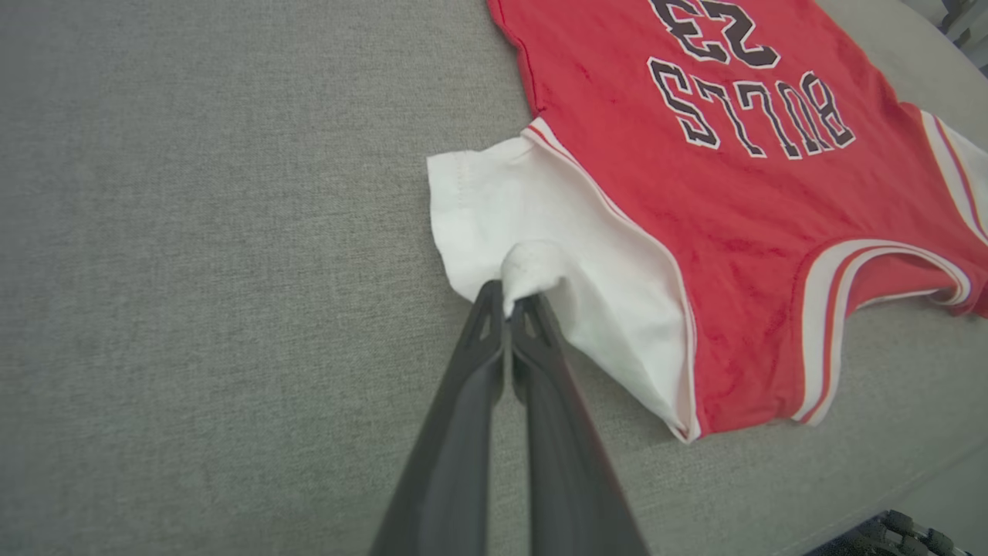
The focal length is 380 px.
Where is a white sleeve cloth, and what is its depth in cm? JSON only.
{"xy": [529, 228], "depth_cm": 16.5}
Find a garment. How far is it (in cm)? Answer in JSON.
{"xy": [729, 198], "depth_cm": 19.7}
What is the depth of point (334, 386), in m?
0.13
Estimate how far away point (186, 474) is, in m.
0.11
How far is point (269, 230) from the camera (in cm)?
14.5
